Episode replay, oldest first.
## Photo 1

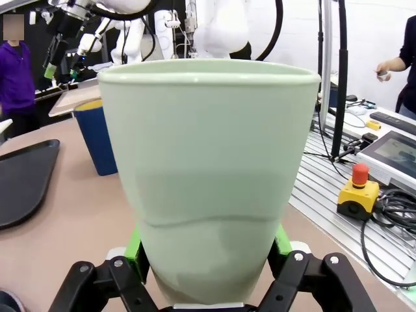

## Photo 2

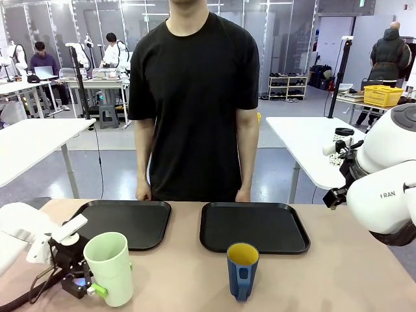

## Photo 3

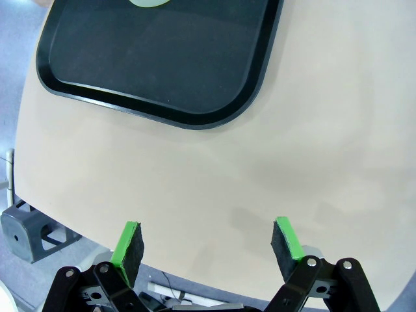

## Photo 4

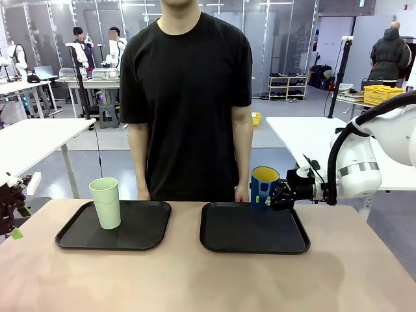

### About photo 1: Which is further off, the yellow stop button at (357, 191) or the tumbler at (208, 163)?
yellow stop button

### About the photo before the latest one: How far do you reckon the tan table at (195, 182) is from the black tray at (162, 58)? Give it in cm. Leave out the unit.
12.3

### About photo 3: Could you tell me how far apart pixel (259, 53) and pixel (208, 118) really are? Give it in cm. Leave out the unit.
7.5

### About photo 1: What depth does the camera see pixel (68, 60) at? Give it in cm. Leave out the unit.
340.9

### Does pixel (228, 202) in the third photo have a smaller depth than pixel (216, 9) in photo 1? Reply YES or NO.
YES.

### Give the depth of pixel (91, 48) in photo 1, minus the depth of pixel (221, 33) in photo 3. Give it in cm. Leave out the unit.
128.2

